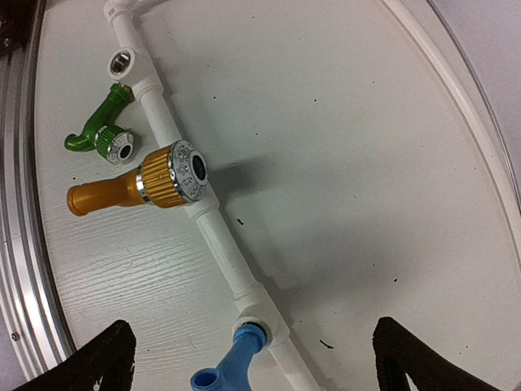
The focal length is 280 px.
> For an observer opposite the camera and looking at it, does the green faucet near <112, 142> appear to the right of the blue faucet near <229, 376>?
yes
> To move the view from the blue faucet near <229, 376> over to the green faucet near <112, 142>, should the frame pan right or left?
left
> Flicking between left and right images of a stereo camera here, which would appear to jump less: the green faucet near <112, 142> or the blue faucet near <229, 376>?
the green faucet
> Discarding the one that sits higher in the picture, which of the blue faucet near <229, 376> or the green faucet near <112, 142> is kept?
the blue faucet
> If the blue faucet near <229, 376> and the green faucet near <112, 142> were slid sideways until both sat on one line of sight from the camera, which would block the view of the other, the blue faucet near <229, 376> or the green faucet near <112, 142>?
the blue faucet
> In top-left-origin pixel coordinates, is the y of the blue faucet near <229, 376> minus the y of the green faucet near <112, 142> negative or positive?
positive
